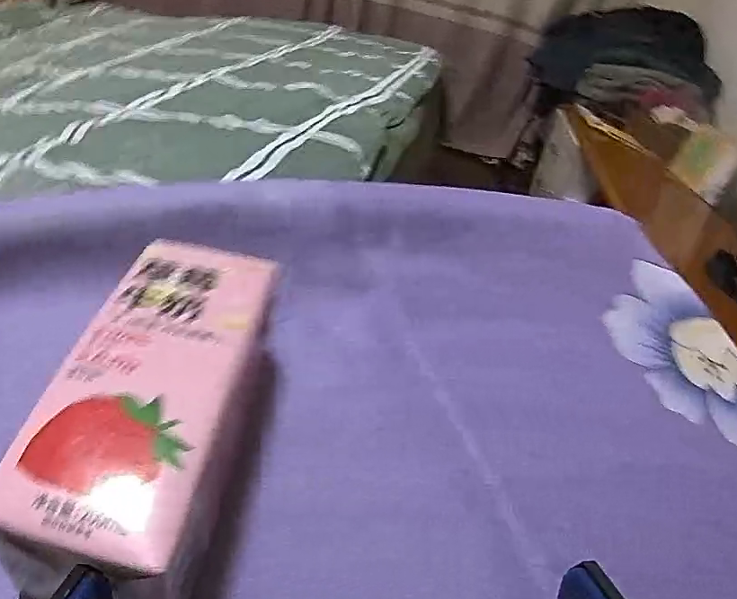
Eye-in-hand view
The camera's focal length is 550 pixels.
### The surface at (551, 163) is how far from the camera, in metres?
1.830 metres

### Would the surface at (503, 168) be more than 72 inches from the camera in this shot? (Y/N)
Y

